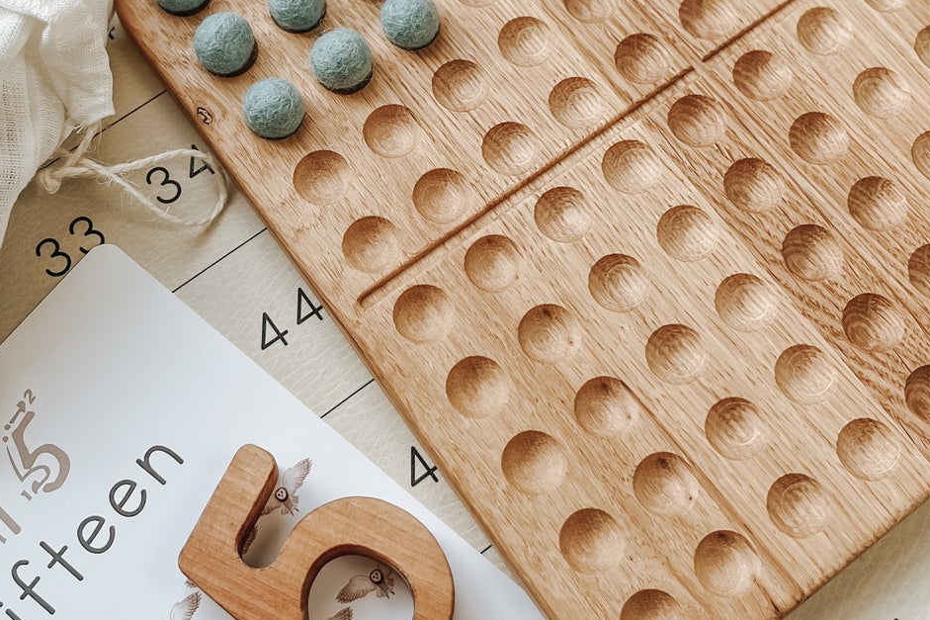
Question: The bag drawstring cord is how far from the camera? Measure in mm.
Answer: 562

